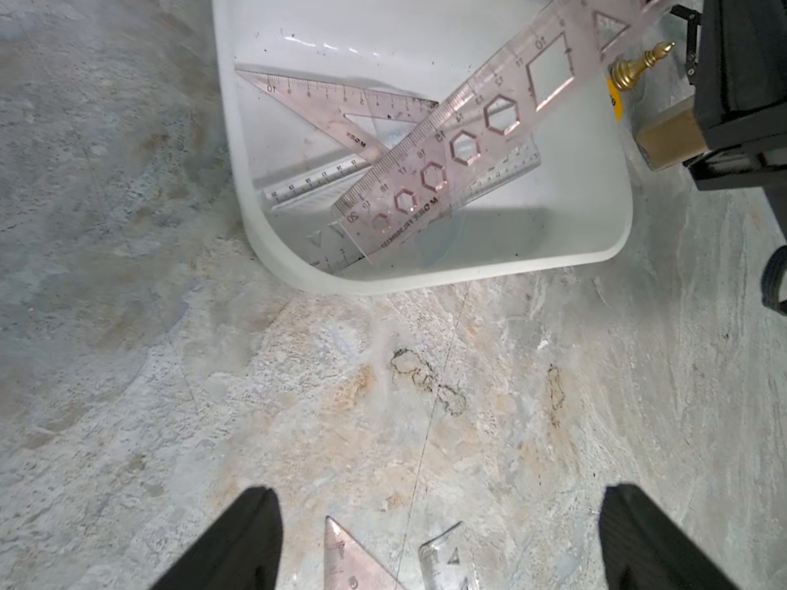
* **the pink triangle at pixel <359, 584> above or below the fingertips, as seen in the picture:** Below
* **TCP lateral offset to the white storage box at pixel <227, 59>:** Left 8 centimeters
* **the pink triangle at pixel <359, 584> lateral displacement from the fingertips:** Left 4 centimeters
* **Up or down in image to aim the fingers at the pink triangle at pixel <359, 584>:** Down
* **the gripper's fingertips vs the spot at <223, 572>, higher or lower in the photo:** Higher
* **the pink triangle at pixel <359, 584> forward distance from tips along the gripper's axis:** 6 centimeters
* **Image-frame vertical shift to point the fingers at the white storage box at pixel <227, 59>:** Up
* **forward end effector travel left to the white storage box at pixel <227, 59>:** 12 centimeters
